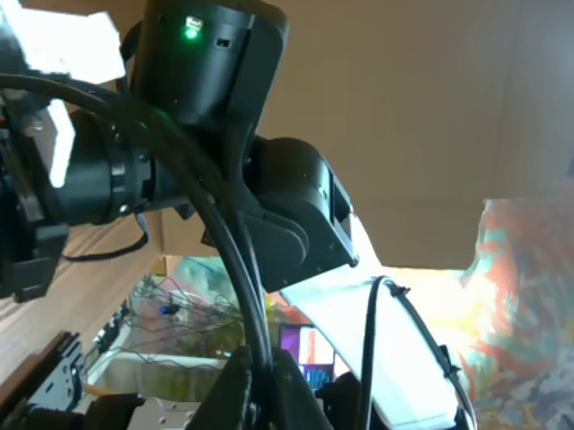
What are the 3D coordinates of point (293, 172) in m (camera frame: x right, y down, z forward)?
(0.003, -0.024, 0.251)

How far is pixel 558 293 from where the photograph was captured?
106.11 inches

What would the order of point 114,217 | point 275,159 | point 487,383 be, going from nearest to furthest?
point 114,217
point 275,159
point 487,383

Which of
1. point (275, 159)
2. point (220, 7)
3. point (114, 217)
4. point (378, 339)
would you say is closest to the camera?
point (220, 7)

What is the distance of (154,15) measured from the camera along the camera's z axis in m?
0.197

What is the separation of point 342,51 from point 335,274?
2.087 feet

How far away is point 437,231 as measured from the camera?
0.923 metres

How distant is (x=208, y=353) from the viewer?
290.2 centimetres

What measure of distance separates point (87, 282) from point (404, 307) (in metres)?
0.504

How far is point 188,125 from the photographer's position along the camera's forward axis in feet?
0.725

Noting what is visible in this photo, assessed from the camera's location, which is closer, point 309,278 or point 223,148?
point 223,148

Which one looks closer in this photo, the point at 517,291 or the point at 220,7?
the point at 220,7

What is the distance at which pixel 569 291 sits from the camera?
2.682m

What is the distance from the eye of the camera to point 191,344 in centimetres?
289.2

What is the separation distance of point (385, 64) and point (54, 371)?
71.4 centimetres

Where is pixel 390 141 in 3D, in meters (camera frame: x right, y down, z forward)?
(0.197, -0.140, 0.866)

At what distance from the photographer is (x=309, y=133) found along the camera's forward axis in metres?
0.869

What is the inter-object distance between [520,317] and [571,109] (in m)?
2.303

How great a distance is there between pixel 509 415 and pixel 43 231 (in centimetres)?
354.8

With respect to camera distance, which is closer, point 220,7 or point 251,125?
point 220,7

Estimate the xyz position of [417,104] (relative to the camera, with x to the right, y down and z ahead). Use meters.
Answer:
(0.239, -0.205, 0.839)

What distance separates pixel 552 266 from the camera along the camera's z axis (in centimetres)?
262.8

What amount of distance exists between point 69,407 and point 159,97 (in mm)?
522
